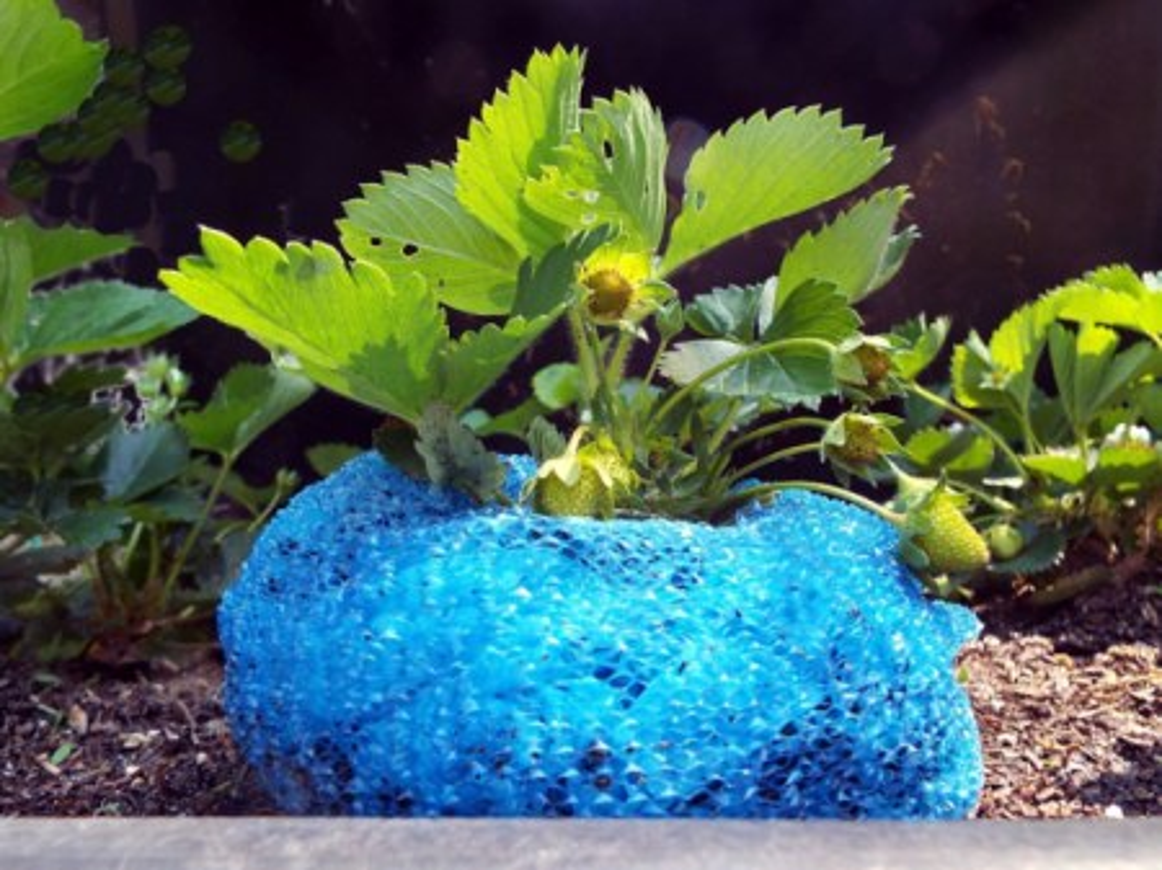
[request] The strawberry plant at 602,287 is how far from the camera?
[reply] 73 cm
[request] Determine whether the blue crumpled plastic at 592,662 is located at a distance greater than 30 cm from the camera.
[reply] Yes
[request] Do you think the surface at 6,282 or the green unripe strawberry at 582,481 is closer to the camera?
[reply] The green unripe strawberry at 582,481
